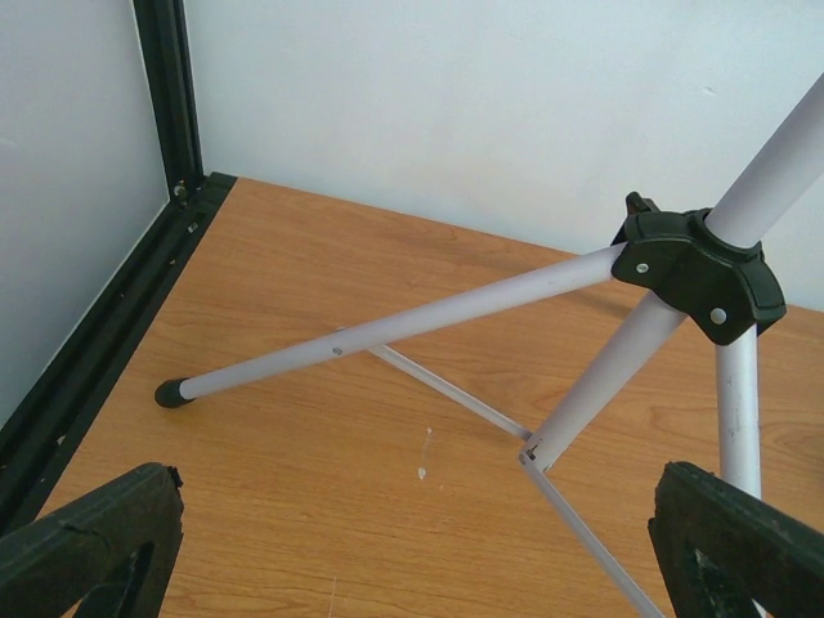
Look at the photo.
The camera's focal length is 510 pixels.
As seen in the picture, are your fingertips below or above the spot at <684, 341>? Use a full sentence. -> In the picture, the fingertips are below the spot at <684, 341>.
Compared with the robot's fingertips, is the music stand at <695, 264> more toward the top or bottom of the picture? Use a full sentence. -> The music stand at <695, 264> is nearer the top of the picture than the robot's fingertips.
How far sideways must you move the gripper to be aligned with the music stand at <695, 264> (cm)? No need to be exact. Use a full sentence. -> The side offset from the fingertips to the music stand at <695, 264> works out to 10 cm to the right.
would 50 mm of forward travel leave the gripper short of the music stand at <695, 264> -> yes
